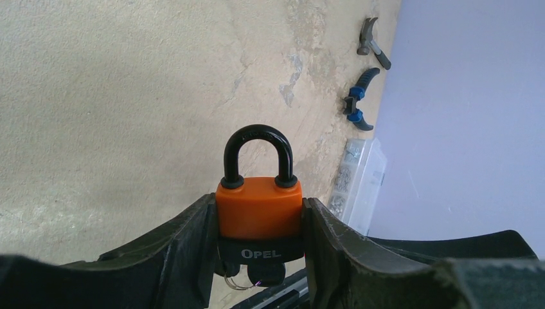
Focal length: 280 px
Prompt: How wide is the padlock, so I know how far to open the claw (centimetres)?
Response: 4.0

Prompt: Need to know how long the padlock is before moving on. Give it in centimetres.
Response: 6.7

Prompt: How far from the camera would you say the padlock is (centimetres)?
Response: 12.6

